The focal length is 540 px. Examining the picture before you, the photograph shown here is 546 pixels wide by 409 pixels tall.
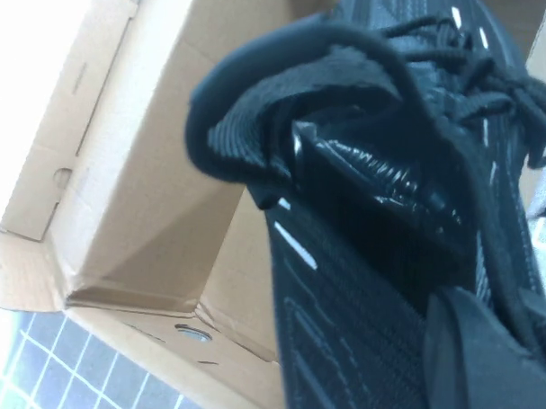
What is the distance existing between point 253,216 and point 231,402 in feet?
0.603

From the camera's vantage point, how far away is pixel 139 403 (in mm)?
455

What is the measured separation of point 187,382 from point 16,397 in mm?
335

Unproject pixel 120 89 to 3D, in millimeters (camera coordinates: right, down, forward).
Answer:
(-117, -89, 424)

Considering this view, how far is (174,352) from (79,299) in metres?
0.079

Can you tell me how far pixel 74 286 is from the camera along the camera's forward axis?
1.120 ft

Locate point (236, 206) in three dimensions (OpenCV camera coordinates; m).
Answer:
(-0.030, 0.001, 0.445)

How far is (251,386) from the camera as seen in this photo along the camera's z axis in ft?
1.036

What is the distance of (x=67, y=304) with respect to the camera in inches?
13.37

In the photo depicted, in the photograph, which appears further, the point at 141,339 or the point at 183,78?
the point at 183,78

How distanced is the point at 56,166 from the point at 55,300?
0.192 meters

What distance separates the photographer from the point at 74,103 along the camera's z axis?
51.6 cm

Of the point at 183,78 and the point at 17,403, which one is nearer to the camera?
the point at 183,78

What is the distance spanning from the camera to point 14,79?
46.9 centimetres

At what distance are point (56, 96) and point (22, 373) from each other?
270 mm

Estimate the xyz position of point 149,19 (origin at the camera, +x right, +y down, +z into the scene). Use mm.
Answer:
(-97, -146, 435)

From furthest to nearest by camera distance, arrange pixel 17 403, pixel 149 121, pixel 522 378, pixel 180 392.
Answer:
pixel 17 403
pixel 149 121
pixel 180 392
pixel 522 378

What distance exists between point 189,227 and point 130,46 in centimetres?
17.1

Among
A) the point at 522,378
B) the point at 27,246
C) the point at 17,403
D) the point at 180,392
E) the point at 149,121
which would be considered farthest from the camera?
the point at 17,403

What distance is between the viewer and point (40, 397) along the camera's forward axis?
0.515 meters

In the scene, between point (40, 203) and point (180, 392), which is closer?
point (180, 392)

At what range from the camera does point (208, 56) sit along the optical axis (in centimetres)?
37.3

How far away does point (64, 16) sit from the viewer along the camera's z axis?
49.1 centimetres
